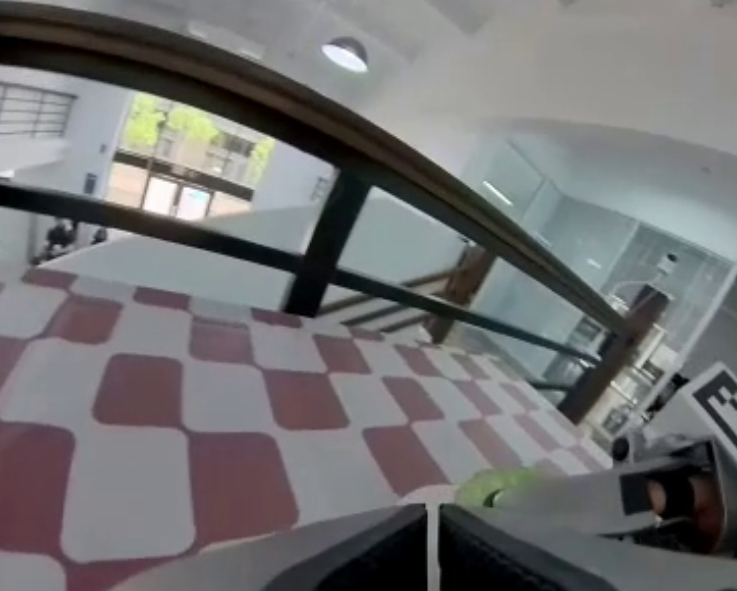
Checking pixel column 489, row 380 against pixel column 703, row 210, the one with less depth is pixel column 489, row 380.
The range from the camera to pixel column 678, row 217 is 210 centimeters.
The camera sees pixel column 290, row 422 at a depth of 24 centimeters.
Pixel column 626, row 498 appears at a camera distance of 8 centimeters.
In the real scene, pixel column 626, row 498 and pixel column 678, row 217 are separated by 361 centimeters, point to point.
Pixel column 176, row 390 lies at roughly 23 centimeters from the camera.
